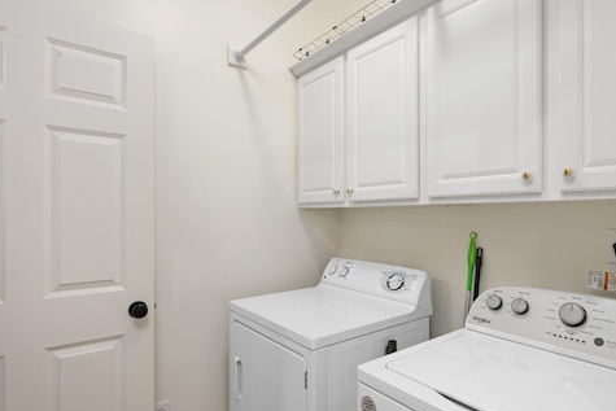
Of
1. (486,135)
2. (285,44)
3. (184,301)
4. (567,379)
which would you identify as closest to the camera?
(567,379)

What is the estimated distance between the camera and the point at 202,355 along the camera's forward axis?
1.90 metres

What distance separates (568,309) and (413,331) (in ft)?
2.02

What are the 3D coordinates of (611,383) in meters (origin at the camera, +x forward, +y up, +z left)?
(0.89, -0.48, -0.82)

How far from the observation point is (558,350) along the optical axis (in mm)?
1082

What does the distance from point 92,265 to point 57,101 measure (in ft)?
2.11

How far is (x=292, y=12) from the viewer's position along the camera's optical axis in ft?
5.23

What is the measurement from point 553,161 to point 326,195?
1121 mm

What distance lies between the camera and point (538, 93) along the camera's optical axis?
104 centimetres

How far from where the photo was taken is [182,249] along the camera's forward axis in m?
1.85

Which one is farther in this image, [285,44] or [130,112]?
[285,44]

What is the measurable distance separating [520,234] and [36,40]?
1998mm

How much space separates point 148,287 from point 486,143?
1503 millimetres

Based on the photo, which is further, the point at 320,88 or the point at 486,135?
the point at 320,88

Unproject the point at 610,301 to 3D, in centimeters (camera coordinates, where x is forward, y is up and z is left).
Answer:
(103, -30, -94)

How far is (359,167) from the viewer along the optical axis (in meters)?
1.72

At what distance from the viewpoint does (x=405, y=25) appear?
4.87 feet

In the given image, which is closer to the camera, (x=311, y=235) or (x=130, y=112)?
(x=130, y=112)

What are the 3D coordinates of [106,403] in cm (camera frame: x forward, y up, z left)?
(158, -82, 82)

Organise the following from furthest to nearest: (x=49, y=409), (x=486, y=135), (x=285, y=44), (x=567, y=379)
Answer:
(x=285, y=44)
(x=49, y=409)
(x=486, y=135)
(x=567, y=379)

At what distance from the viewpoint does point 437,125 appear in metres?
1.35

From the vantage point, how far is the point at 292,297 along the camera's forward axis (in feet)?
6.18

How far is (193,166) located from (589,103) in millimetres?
1639
